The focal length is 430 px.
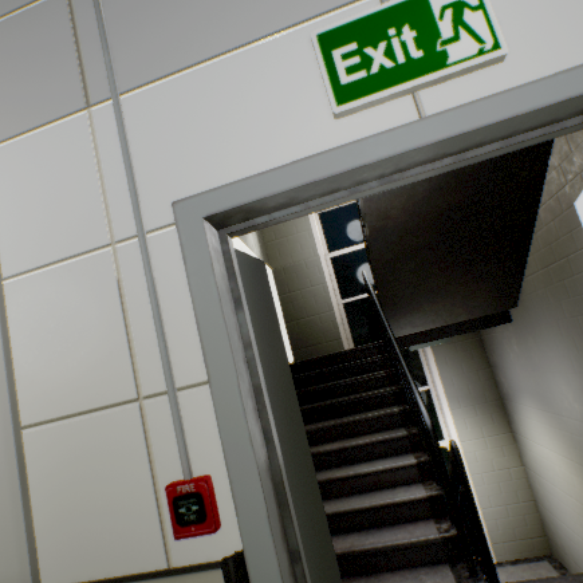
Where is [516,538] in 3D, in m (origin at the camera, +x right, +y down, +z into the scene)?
(3.30, 3.66, 6.46)

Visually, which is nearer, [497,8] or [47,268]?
[497,8]

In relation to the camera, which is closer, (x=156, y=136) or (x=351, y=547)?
(x=156, y=136)

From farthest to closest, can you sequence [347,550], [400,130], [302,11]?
[347,550]
[302,11]
[400,130]

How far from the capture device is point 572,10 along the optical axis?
48.3 inches

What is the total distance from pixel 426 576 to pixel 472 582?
0.92ft

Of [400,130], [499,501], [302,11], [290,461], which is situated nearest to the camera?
[400,130]

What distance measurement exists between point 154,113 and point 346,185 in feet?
2.20

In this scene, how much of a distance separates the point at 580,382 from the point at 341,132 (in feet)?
13.2

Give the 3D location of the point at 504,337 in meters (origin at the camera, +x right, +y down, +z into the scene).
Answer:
(2.80, 0.62, 5.87)

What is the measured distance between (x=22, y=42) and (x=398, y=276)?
3697mm

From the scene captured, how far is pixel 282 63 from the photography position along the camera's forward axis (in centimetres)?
135

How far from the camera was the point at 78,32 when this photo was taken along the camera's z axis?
150 cm

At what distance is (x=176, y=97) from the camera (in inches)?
54.9

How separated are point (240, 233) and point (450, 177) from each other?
2741 mm

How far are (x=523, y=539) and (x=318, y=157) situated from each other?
7369mm

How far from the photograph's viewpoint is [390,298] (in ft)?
15.6

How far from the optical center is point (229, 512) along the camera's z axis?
1.16 m

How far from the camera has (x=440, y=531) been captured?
290 centimetres

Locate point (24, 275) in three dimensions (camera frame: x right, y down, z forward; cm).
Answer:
(-90, -5, 139)

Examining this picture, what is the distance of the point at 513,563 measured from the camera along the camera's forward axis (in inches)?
249

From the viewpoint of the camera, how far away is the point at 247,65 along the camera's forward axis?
1.37m

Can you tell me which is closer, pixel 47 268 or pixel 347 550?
pixel 47 268
